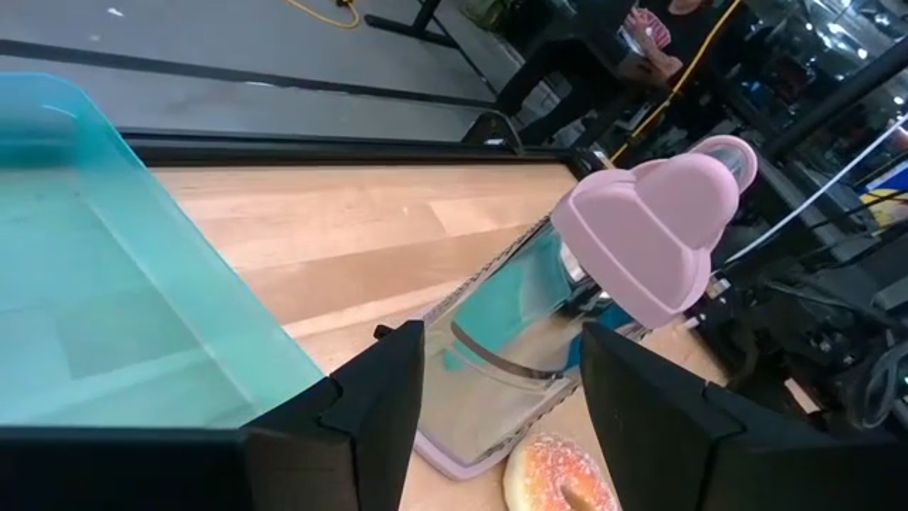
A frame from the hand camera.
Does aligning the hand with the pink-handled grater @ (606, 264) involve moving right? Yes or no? Yes.
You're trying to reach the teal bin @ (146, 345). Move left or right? Aligning the TCP with the teal bin @ (146, 345) requires a shift to the left.
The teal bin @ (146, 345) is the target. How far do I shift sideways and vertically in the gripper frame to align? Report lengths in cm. The sideways and vertical offset from the gripper's axis to the teal bin @ (146, 345) is 18.7 cm left and 7.8 cm down.
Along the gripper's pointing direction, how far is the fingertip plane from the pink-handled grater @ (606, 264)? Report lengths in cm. Looking down the gripper's axis, the fingertips are behind the pink-handled grater @ (606, 264) by 10.1 cm.
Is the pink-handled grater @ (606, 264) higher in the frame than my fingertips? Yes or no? Yes.
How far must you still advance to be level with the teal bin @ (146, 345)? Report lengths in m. Only counting the approach direction, the teal bin @ (146, 345) is forward of the fingertip plane by 0.128 m.
